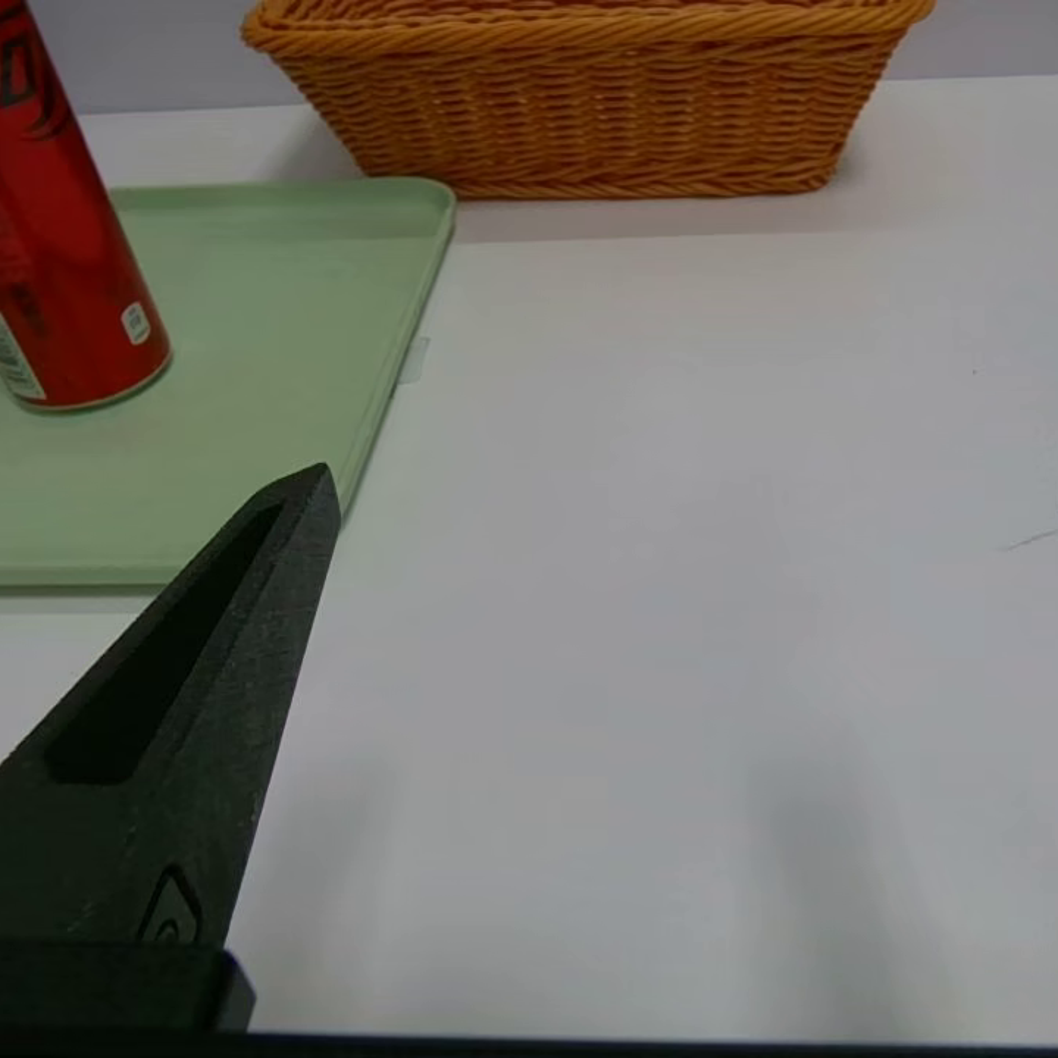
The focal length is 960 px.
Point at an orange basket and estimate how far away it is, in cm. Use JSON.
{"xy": [507, 97], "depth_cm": 40.6}
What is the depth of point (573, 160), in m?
0.44
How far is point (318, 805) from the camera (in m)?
0.21
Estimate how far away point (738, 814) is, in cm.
20.7
